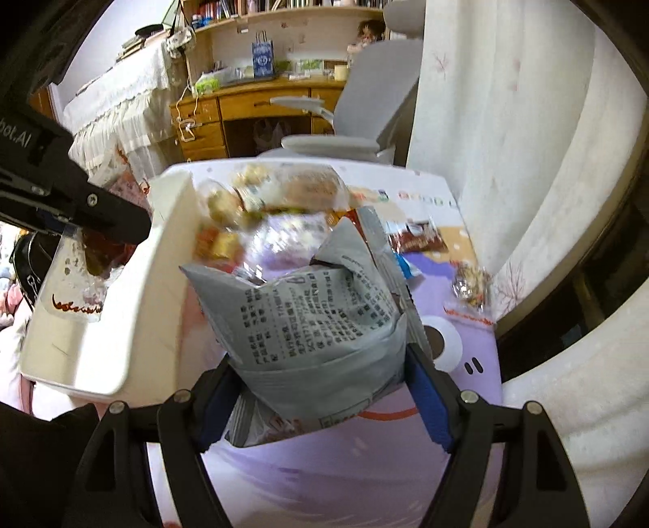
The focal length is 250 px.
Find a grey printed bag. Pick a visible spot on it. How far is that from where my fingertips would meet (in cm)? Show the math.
Where the fingertips would meet: pixel (328, 348), depth ≈ 12.9 cm
Grey printed bag: pixel (316, 317), depth ≈ 7.6 cm
Forward = object depth - fingertip depth = 7.6 - 12.9 = -5.3 cm
Right of the fingertips ≈ -0.4 cm
Down from the fingertips ≈ -2.5 cm
Total distance = √(forward² + right² + down²) = √((-5.3)² + (-0.4)² + (-2.5)²) = 5.9 cm
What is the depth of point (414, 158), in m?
0.502
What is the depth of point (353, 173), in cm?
43.2
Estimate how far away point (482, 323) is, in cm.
24.5
